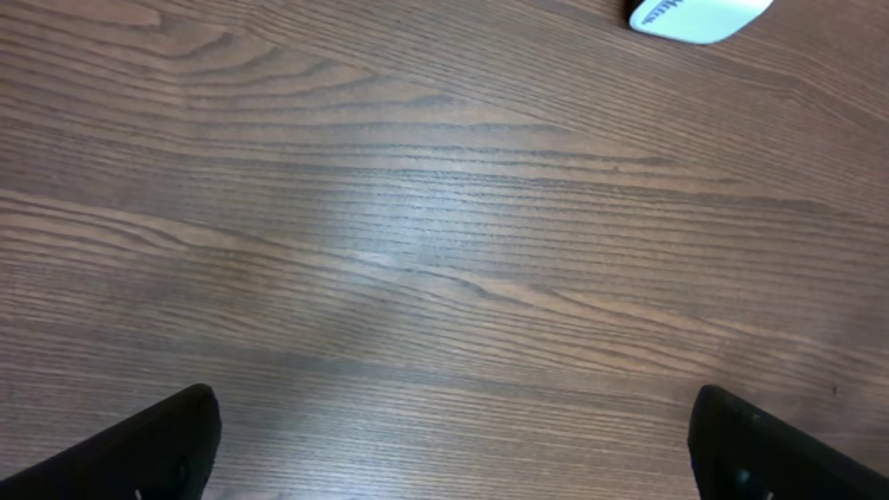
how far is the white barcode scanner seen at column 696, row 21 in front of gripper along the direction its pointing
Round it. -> 30 cm.
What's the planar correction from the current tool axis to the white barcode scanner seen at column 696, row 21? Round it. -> Right: 18 cm, then up: 8 cm.
